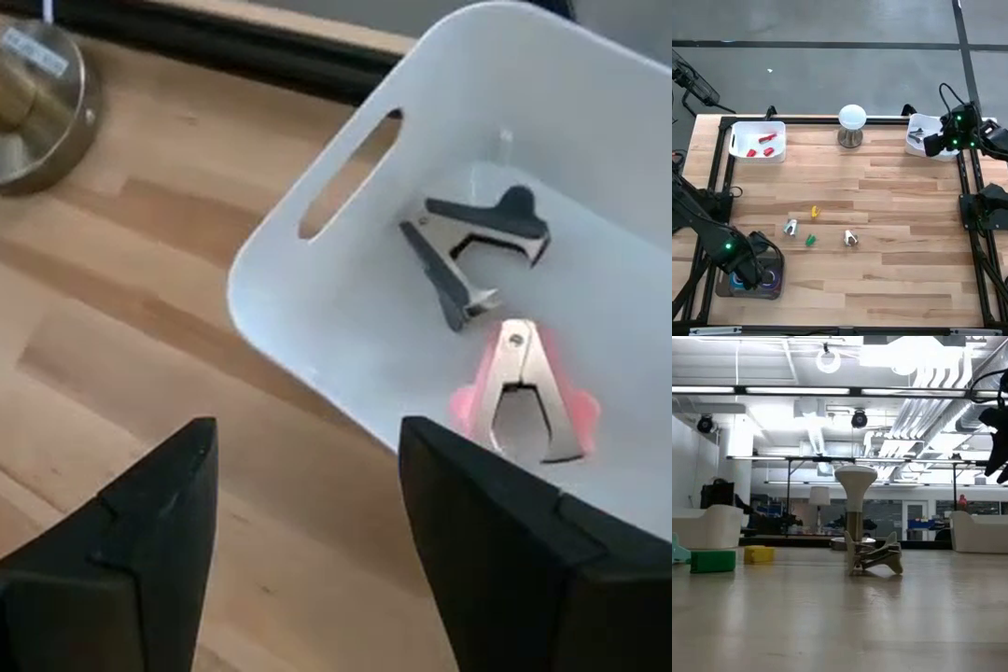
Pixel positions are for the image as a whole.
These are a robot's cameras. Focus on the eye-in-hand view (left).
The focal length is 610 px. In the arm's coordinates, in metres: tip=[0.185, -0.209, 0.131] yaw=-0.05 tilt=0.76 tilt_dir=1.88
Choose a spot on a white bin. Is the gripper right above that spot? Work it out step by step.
White bin: pixel (305, 318)
Spot straight below the gripper: (400, 496)
Gap right in the picture: about -0.032 m
Gap up in the picture: about 0.070 m
Picture right, in the arm's axes = (cos(yaw), sin(yaw)) = (cos(-0.05), sin(-0.05)) = (0.999, -0.050)
Picture up, in the arm's axes = (-sin(yaw), cos(yaw)) = (0.050, 0.999)
Move = gap right * picture right + gap up * picture up = -0.032 * (0.999, -0.050) + 0.070 * (0.050, 0.999) = (-0.028, 0.072) m
Goal = tip + move = (0.185, -0.209) + (-0.028, 0.072) = (0.157, -0.137) m
Distance to move = sqrt((-0.028)^2 + 0.072^2) = 0.077 m
Lined up (within 0.02 m)? 0.077 >= 0.02, so no
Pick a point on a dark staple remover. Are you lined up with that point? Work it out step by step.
Dark staple remover: pixel (473, 232)
Spot straight below the gripper: (400, 496)
Gap right in the picture: about 0.037 m
Gap up in the picture: about 0.096 m
Picture right, in the arm's axes = (cos(yaw), sin(yaw)) = (cos(-0.05), sin(-0.05)) = (0.999, -0.050)
Picture up, in the arm's axes = (-sin(yaw), cos(yaw)) = (0.050, 0.999)
Move = gap right * picture right + gap up * picture up = 0.037 * (0.999, -0.050) + 0.096 * (0.050, 0.999) = (0.042, 0.094) m
Goal = tip + move = (0.185, -0.209) + (0.042, 0.094) = (0.227, -0.115) m
Distance to move = sqrt(0.042^2 + 0.094^2) = 0.103 m
Lined up (within 0.02 m)? 0.103 >= 0.02, so no
